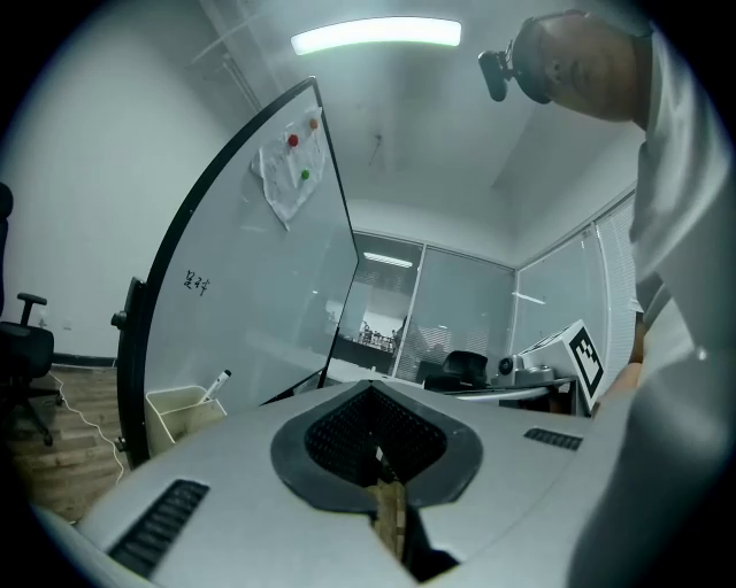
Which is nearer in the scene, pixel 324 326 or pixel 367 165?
pixel 324 326

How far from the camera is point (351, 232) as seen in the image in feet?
3.29

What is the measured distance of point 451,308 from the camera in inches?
74.80

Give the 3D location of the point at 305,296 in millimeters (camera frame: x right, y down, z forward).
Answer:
(-241, 5, 652)

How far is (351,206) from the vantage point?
7.477 feet

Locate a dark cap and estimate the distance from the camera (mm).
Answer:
[227, 373], 264 mm

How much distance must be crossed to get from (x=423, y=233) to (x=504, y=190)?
1.65m

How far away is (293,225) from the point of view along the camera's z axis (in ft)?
1.46

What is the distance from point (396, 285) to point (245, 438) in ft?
6.64

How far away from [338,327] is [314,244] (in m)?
0.88

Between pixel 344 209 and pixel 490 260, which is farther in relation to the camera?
pixel 490 260

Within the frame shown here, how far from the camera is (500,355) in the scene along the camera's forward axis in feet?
5.65

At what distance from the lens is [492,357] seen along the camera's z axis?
1.73 metres

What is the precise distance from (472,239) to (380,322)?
161.6 cm

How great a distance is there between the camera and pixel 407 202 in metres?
2.21

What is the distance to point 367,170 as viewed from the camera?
2402 millimetres

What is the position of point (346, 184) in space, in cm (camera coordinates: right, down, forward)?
(-31.6, -171.0, 237.9)

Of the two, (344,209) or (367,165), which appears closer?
(344,209)

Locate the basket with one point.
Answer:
(173, 412)
